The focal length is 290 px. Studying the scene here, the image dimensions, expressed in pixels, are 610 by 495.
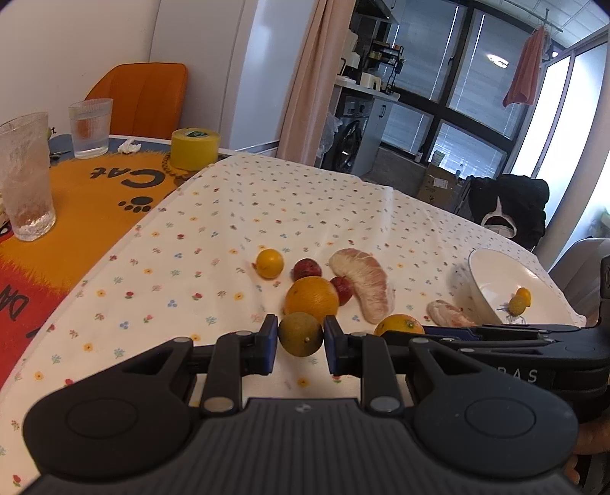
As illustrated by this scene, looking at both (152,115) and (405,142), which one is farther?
(405,142)

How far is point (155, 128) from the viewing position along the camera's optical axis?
2.592ft

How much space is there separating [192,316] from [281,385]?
0.269ft

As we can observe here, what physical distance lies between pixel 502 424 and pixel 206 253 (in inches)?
9.81

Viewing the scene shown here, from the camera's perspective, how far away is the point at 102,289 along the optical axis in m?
0.184

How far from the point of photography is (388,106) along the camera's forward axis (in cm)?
221.9

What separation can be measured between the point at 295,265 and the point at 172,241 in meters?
0.121

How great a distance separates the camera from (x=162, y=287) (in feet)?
0.679

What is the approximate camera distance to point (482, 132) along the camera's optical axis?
209.9cm

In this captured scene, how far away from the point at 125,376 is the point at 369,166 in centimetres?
280.0

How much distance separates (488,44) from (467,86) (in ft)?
1.760

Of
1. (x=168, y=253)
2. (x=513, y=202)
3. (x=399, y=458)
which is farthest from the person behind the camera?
(x=513, y=202)

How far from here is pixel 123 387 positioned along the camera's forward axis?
57 millimetres

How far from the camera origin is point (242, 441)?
4.6cm

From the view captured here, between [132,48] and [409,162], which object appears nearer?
[132,48]

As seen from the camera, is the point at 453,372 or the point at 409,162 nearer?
the point at 453,372

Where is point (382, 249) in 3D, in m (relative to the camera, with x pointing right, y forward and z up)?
(0.096, 0.336, 0.006)

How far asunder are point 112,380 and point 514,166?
2781 millimetres

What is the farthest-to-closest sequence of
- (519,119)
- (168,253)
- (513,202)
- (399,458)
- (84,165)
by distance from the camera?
(519,119)
(513,202)
(84,165)
(168,253)
(399,458)

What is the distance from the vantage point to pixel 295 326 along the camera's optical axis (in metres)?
0.140

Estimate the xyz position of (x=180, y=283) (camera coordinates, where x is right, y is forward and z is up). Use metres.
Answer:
(-0.100, 0.216, -0.024)

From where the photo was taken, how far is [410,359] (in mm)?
89

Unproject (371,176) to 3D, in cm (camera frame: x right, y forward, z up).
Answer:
(70.1, 276.7, 79.7)
